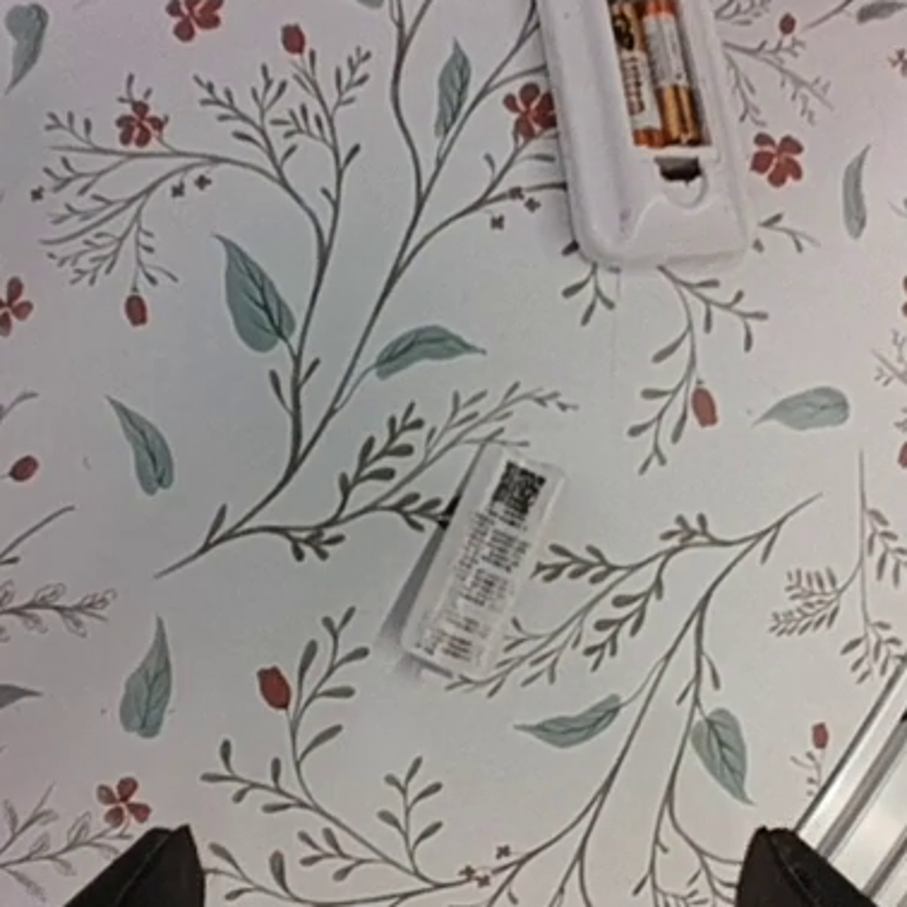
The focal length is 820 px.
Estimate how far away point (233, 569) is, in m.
0.20
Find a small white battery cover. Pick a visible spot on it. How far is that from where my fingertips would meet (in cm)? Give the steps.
Where the fingertips would meet: pixel (471, 884), depth ~ 9.3 cm
Small white battery cover: pixel (466, 598), depth ~ 20.3 cm
Ahead = object depth - fingertip depth = 20.3 - 9.3 = 11.0 cm
Right of the fingertips ~ -0.1 cm
Down from the fingertips ~ -1.8 cm
Distance = sqrt(ahead**2 + right**2 + down**2) = sqrt(11.0**2 + (-0.1)**2 + (-1.8)**2) = 11.1 cm
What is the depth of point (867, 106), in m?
0.22
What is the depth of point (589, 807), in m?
0.21
